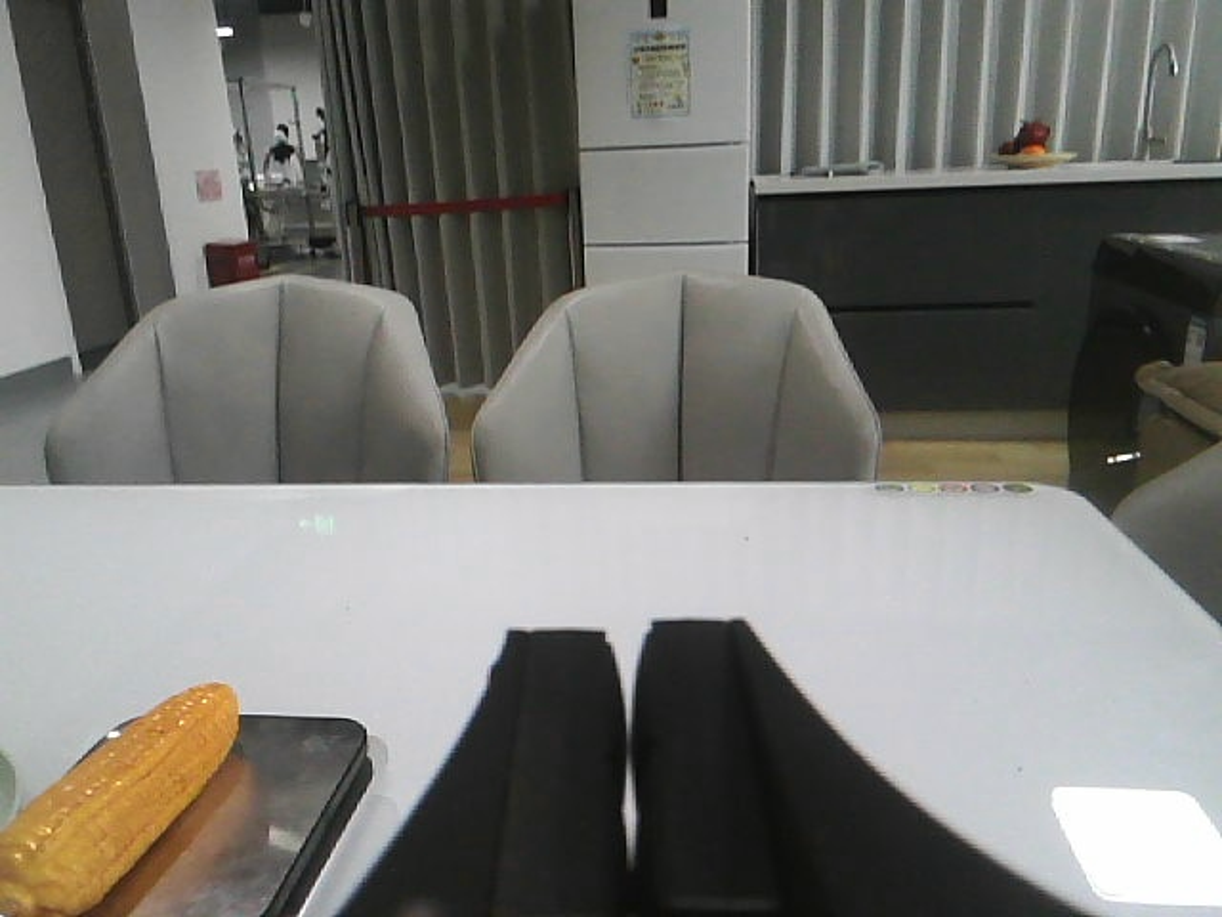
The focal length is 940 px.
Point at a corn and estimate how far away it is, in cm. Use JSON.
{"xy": [79, 839], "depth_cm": 35.7}
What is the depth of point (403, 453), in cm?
113.8
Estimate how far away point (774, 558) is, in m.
0.74
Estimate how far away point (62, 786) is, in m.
0.38
